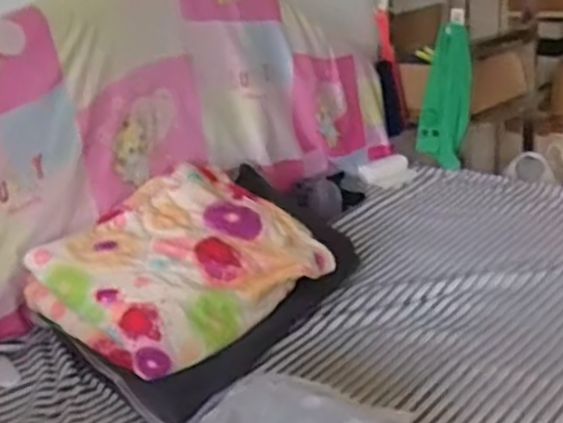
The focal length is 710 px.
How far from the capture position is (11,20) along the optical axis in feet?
3.941

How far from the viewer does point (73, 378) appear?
1.174 m

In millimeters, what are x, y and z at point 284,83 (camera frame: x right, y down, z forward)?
(6, -294, 1626)

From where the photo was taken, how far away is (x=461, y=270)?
56.94 inches

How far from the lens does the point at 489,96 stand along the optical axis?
2.124 m

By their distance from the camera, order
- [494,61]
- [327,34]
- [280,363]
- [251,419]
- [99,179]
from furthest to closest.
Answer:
[494,61] → [327,34] → [99,179] → [280,363] → [251,419]

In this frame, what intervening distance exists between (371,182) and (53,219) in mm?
879

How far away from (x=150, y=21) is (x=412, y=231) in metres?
0.711

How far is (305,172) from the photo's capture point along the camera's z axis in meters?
1.756

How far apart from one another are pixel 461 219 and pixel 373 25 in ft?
1.987

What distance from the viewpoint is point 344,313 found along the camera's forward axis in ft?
4.431

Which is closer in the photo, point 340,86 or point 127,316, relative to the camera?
point 127,316

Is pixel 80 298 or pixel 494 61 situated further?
pixel 494 61

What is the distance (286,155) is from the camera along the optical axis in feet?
5.529

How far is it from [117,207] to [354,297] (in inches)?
19.42

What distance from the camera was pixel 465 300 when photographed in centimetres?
136.5

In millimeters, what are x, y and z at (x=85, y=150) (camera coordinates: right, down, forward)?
(-366, -115, 1310)

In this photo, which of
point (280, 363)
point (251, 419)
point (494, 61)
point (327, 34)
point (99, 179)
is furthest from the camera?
point (494, 61)

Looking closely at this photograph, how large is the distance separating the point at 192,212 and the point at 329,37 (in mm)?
710

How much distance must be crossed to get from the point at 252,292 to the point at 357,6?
997 millimetres

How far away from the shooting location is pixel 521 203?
5.487 ft

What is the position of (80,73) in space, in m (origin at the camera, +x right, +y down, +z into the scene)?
(-0.363, -0.248, 1.261)

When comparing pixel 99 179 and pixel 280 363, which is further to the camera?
pixel 99 179
